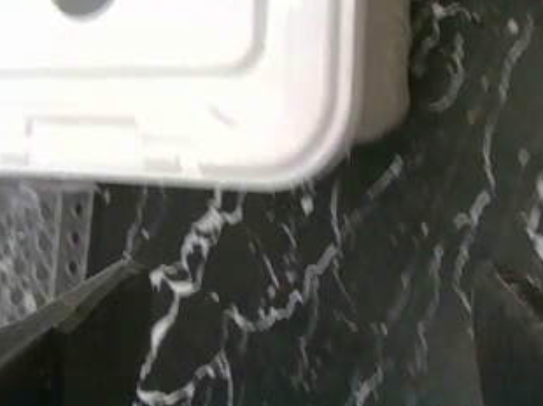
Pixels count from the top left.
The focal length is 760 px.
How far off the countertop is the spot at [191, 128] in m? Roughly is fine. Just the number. 0.15
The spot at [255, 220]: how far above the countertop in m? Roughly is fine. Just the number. 0.00
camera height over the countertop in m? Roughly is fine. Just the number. 0.38
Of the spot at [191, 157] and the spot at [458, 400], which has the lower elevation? spot at [458, 400]
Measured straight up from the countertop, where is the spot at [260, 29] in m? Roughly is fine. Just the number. 0.15
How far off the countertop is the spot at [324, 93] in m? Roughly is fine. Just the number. 0.15
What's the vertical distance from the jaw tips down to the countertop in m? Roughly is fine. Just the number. 0.25
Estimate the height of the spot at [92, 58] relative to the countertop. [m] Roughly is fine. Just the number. 0.15
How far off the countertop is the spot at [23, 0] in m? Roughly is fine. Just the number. 0.15
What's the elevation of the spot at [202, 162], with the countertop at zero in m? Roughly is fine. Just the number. 0.15
